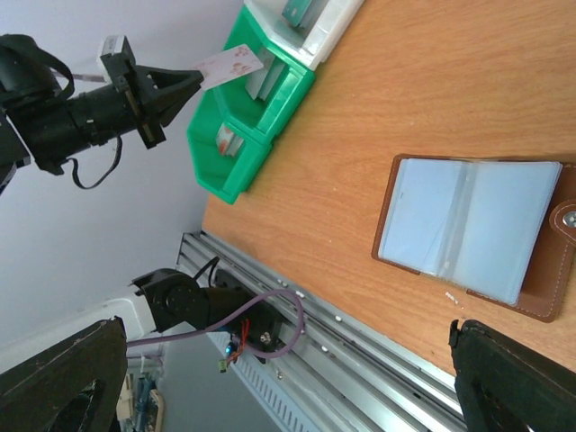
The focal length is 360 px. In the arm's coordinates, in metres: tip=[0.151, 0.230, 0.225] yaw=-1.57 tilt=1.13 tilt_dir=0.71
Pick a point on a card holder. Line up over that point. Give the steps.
Card holder: pixel (544, 283)
Where the gripper would land: (570, 332)
Offset right in the picture: about -0.004 m
Offset up in the picture: about 0.029 m
Picture right, in the arm's axes = (cos(yaw), sin(yaw)) = (cos(-1.57), sin(-1.57)) = (0.001, -1.000)
Picture up, in the arm's axes = (-sin(yaw), cos(yaw)) = (1.000, 0.001)
Move = offset right * picture right + offset up * picture up = -0.004 * (0.001, -1.000) + 0.029 * (1.000, 0.001) = (0.029, 0.004) m
New position = tip + move = (0.151, 0.230) + (0.029, 0.004) = (0.180, 0.234) m
Distance to move = sqrt(0.029^2 + 0.004^2) = 0.029 m
Lined up before moving (within 0.02 m)? 0.029 >= 0.02, so no
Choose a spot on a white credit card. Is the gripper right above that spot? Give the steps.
White credit card: pixel (237, 62)
Where the gripper would land: (570, 332)
Offset right in the picture: about -0.262 m
Offset up in the picture: about 0.327 m
Picture right, in the arm's axes = (cos(yaw), sin(yaw)) = (cos(-1.57), sin(-1.57)) = (0.001, -1.000)
Picture up, in the arm's axes = (-sin(yaw), cos(yaw)) = (1.000, 0.001)
Move = offset right * picture right + offset up * picture up = -0.262 * (0.001, -1.000) + 0.327 * (1.000, 0.001) = (0.327, 0.262) m
New position = tip + move = (0.151, 0.230) + (0.327, 0.262) = (0.478, 0.492) m
Distance to move = sqrt(0.327^2 + 0.262^2) = 0.419 m
Lined up (within 0.02 m)? 0.419 >= 0.02, so no
